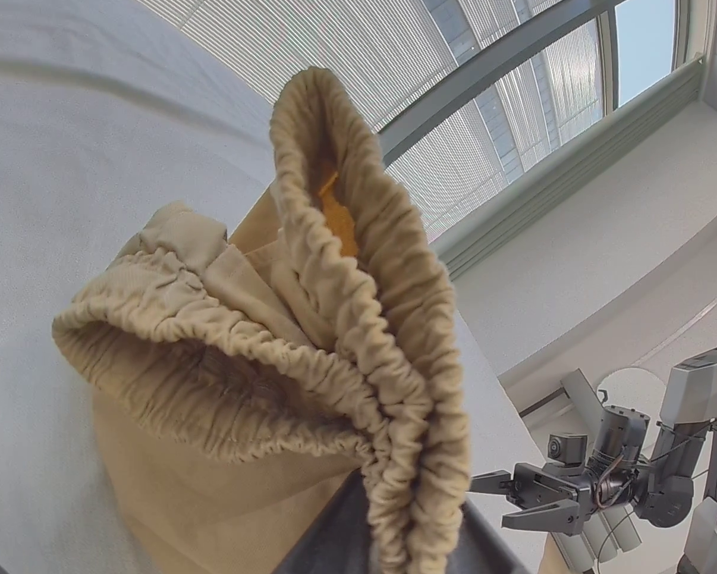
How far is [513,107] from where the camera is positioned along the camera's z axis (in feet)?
4.543

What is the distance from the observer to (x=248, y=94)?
0.807 m

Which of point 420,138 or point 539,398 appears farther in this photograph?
point 539,398

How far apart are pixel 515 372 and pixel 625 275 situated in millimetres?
994

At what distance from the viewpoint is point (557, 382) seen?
83.53 inches

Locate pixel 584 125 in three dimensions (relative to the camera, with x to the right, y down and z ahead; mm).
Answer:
(1469, -1119, 1608)

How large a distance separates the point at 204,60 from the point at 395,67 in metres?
0.807

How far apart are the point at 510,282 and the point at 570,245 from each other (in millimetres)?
482

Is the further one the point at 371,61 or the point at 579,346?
the point at 579,346

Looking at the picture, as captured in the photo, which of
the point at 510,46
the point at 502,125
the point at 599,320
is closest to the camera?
the point at 510,46

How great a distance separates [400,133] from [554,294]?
4.529 feet

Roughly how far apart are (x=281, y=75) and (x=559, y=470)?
1.384m

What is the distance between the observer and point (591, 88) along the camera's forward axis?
1398mm

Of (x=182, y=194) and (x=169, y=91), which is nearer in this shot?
(x=182, y=194)

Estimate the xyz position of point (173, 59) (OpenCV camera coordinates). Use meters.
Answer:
(-0.404, -0.486, 0.526)

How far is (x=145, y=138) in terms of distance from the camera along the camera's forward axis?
316 mm

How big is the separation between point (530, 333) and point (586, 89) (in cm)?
160.9

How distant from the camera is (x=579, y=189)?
1791mm

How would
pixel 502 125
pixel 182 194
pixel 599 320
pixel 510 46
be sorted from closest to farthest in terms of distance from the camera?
pixel 182 194, pixel 510 46, pixel 502 125, pixel 599 320

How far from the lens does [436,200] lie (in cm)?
174.6

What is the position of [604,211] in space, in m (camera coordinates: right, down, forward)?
(1.637, -0.542, 1.666)

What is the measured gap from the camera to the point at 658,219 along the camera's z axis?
144.0 centimetres

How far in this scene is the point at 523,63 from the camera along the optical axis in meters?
1.194
